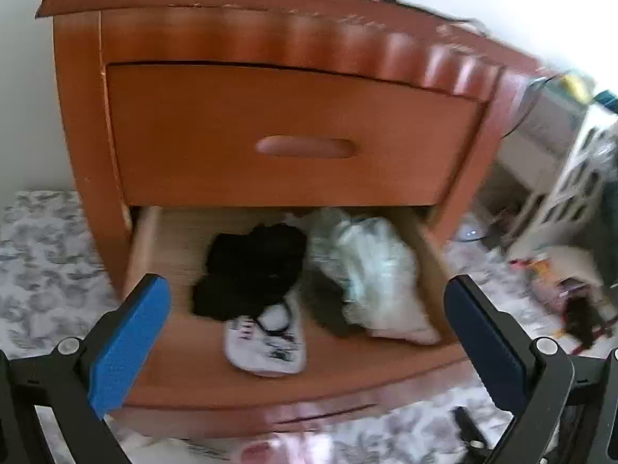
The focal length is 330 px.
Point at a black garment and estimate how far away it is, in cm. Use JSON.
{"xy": [252, 270], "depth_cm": 35.8}
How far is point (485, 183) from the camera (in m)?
0.922
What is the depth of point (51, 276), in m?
0.464
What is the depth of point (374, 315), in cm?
31.9
